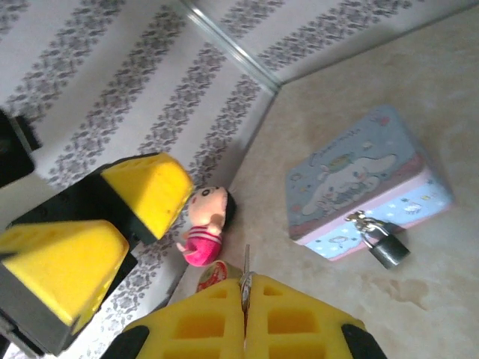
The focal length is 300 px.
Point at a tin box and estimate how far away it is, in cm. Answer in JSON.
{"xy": [375, 170], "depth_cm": 32.0}
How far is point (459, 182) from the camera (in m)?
0.317
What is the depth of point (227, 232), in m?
0.661
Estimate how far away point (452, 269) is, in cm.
28.1
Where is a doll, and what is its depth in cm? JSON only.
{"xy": [212, 206], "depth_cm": 62.5}
